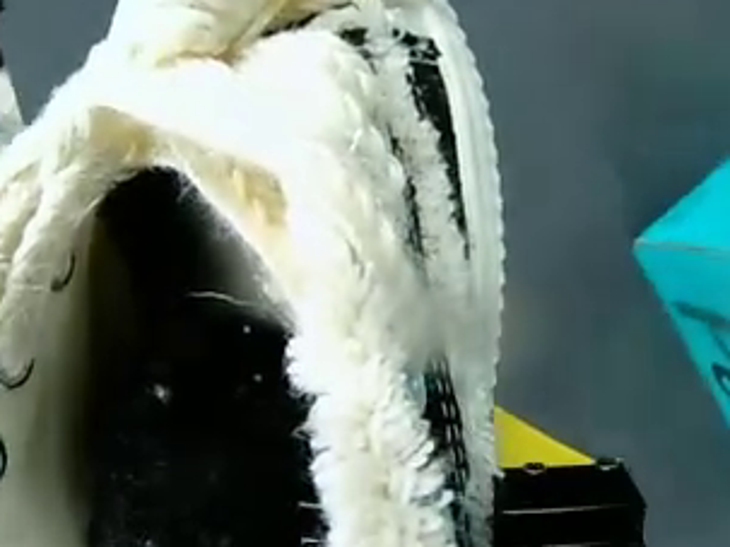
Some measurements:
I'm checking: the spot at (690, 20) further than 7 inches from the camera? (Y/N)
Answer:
Y.
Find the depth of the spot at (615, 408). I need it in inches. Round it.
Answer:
Approx. 14 inches.
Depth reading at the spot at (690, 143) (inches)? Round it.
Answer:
Approx. 13 inches.
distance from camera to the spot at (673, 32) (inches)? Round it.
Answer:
Approx. 13 inches.
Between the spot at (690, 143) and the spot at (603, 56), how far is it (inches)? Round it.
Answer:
Approx. 4 inches.
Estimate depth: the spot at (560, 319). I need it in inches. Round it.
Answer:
Approx. 14 inches.
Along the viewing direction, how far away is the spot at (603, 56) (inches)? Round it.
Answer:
Approx. 13 inches.
